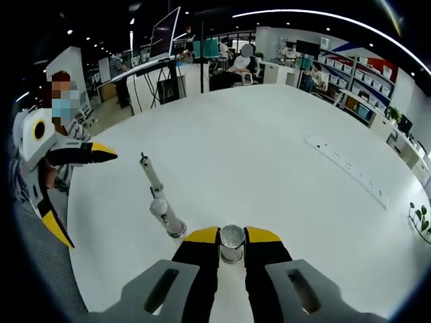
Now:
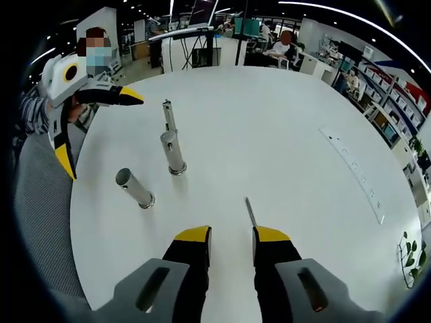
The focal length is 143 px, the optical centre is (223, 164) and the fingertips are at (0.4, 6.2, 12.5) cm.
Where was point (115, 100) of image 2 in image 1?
[88, 158]
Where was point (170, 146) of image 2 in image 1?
[164, 218]
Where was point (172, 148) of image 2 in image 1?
[168, 219]
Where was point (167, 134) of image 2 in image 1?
[156, 203]
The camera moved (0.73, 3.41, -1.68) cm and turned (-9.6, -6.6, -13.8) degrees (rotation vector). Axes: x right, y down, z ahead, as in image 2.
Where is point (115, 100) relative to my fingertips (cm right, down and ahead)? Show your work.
Match in image 1: (88, 158)
Lens distortion: too large to triangulate
Depth ≈ 16.5 cm
Right of the camera ≈ -17.7 cm
Down from the camera ≈ -10.4 cm
From the fingertips = (right, down, depth) − fingertips = (-17.7, -10.4, 16.5) − (0.4, 6.2, 12.5) = (-18.1, -16.6, 4.0) cm
Between the fingers? no
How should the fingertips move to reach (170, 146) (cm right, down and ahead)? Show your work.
Match in image 1: (164, 218)
Lens distortion: too large to triangulate
Depth ≈ 14.7 cm
Right of the camera ≈ -5.9 cm
Down from the camera ≈ -2.0 cm
From the fingertips = (right, down, depth) − fingertips = (-5.9, -2.0, 14.7) − (0.4, 6.2, 12.5) = (-6.3, -8.2, 2.2) cm
Between the fingers? no
